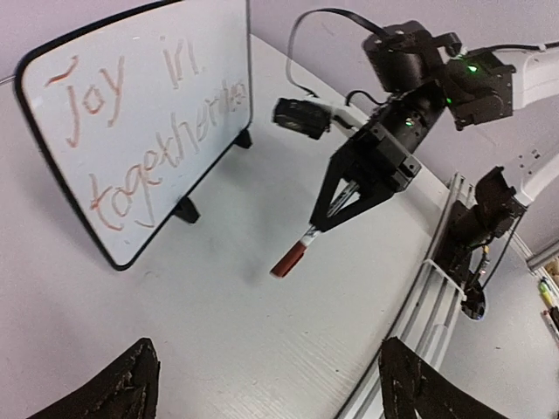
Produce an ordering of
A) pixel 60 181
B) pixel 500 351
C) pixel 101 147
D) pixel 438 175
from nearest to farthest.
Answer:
1. pixel 60 181
2. pixel 101 147
3. pixel 500 351
4. pixel 438 175

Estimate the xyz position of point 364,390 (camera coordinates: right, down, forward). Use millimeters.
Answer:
(101, 203, 269)

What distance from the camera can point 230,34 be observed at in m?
0.302

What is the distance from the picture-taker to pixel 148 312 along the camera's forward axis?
26.3 centimetres

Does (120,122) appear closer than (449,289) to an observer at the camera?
Yes

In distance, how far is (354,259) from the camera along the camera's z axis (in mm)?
384

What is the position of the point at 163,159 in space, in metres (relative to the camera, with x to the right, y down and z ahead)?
(-0.103, -0.043, 0.269)

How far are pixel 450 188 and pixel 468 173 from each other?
0.057 metres

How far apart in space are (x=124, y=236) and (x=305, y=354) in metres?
0.218

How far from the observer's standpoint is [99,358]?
0.718ft

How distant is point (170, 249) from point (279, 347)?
15.7 cm

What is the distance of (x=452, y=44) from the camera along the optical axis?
0.720ft

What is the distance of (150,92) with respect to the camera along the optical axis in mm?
221

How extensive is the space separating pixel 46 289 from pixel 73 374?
0.295ft

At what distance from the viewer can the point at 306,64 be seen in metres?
0.698

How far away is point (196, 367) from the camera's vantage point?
247mm

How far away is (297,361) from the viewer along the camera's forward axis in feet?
0.920

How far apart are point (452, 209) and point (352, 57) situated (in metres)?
0.403

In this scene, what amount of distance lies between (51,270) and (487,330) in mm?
611

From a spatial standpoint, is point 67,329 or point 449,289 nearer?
point 67,329

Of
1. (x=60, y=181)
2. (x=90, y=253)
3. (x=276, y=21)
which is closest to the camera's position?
(x=60, y=181)

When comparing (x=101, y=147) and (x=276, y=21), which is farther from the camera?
(x=276, y=21)

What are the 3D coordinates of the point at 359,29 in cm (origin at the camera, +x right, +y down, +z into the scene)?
(19.5, -38.9, 56.5)
